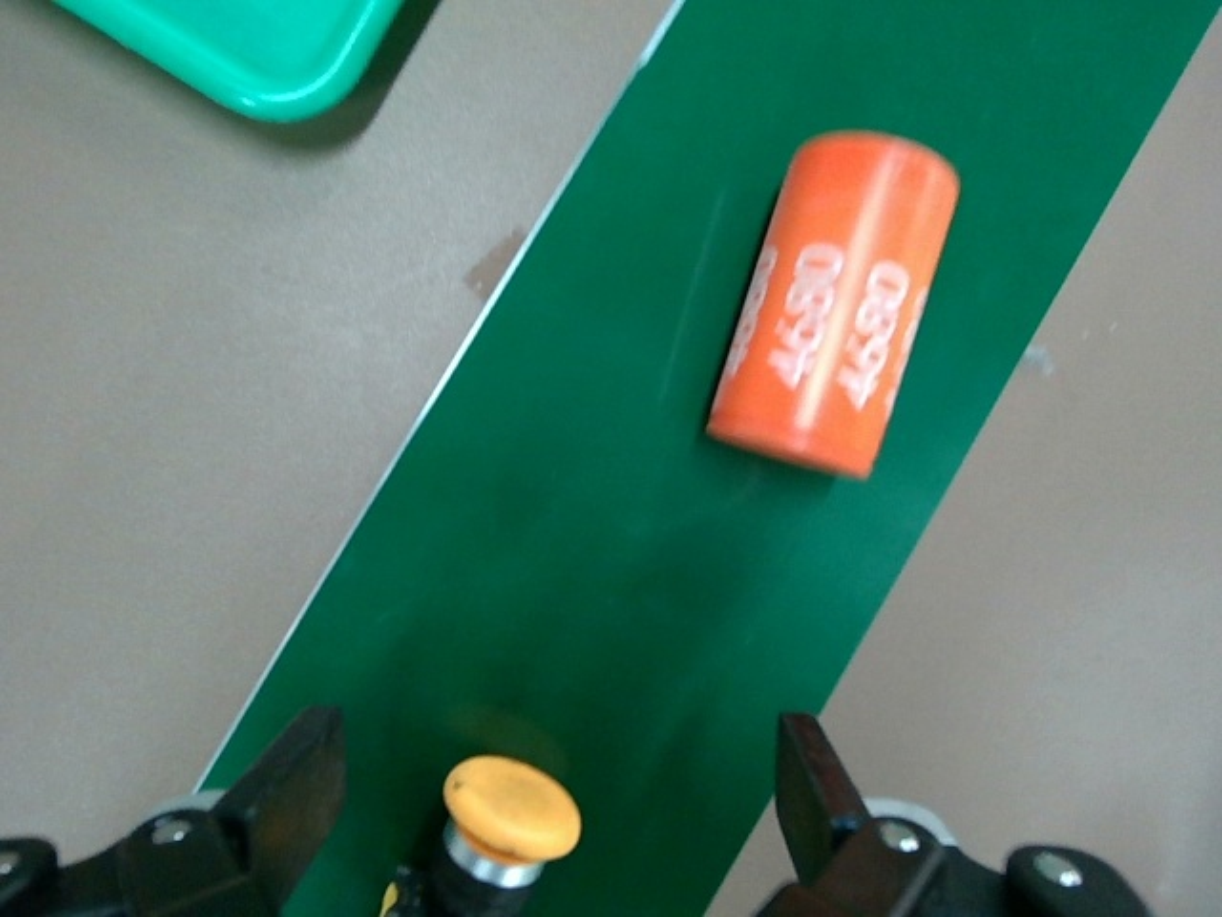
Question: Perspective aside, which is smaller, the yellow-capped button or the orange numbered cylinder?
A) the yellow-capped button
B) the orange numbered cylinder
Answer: A)

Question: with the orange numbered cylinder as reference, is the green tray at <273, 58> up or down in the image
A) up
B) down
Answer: A)

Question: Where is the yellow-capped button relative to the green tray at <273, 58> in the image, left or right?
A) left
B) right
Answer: B)

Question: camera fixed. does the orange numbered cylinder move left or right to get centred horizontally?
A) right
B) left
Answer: B)

